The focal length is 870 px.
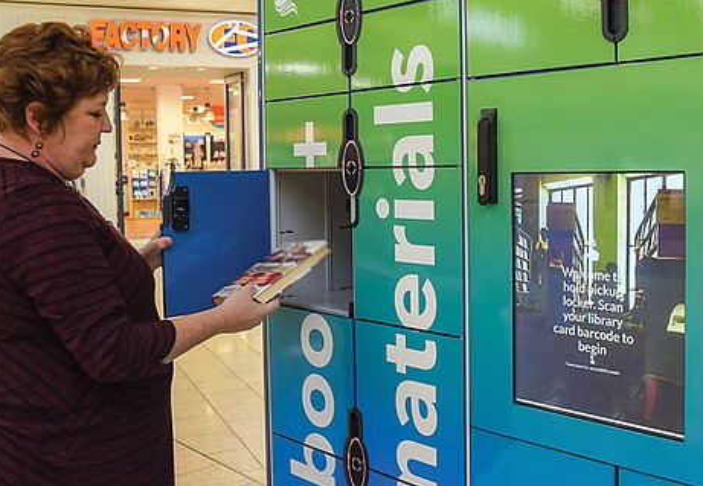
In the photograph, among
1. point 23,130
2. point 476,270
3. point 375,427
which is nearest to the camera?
point 23,130

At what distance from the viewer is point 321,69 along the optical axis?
2.50 metres

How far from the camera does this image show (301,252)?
219cm

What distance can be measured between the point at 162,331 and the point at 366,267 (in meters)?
0.84

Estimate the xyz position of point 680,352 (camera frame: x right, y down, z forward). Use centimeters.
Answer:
(64, 21, 170)

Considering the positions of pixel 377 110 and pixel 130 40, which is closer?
pixel 377 110

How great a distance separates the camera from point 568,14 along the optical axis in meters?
1.82

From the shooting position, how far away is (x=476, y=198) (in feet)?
6.77

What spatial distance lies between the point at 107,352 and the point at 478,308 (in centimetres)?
91

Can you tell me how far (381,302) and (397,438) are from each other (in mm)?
376

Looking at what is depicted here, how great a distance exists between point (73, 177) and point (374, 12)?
97 cm

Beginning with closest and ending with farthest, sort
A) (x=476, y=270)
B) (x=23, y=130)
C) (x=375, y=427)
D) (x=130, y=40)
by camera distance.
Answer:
1. (x=23, y=130)
2. (x=476, y=270)
3. (x=375, y=427)
4. (x=130, y=40)

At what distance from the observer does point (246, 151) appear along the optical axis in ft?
41.6

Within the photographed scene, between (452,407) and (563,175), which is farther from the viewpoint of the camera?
(452,407)

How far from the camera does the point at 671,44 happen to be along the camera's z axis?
166 centimetres

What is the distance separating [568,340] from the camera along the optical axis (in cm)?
192

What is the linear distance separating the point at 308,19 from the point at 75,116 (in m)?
1.03

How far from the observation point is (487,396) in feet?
6.87

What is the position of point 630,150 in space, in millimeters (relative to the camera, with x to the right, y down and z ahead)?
(561, -187, 1735)

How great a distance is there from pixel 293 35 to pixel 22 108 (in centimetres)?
113

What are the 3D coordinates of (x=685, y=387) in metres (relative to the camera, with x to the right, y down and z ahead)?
(0.65, 0.28, 1.69)

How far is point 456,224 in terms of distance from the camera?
2.14 metres

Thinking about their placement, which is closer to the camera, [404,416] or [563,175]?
[563,175]
